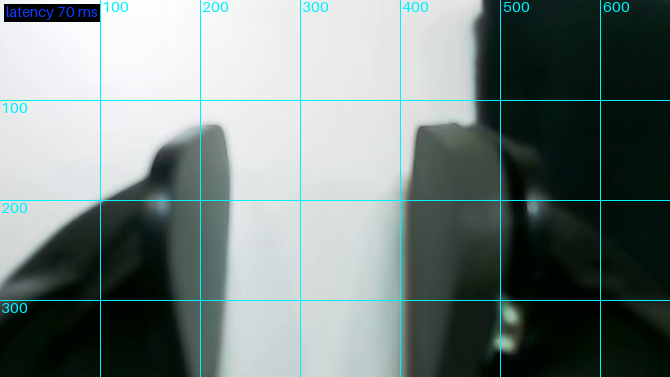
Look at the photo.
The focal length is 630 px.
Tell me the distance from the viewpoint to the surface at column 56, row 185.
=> 0.118 m
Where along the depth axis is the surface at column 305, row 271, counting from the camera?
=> 0.124 m
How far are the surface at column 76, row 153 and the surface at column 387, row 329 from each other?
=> 0.069 m
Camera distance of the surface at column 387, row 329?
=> 0.125 m
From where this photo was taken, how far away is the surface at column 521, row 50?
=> 0.138 m
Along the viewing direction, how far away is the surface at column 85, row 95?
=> 0.122 m
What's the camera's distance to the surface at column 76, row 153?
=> 0.120 m
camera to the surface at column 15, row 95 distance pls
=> 0.119 m
